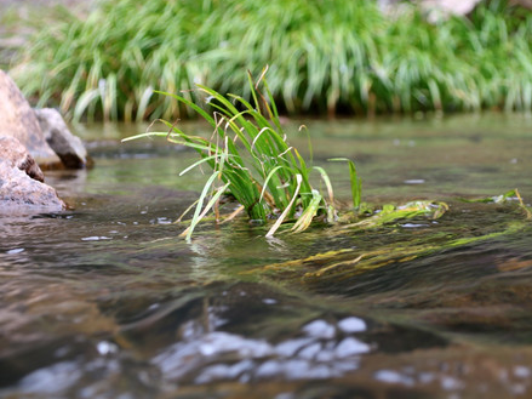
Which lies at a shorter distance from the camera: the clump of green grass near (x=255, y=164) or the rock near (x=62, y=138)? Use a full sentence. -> In the comparison between the clump of green grass near (x=255, y=164) and the rock near (x=62, y=138), the closer to the camera is the clump of green grass.
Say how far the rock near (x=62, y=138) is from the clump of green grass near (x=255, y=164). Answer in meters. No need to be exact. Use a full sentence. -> Between the rock near (x=62, y=138) and the clump of green grass near (x=255, y=164), the distance is 0.8m.
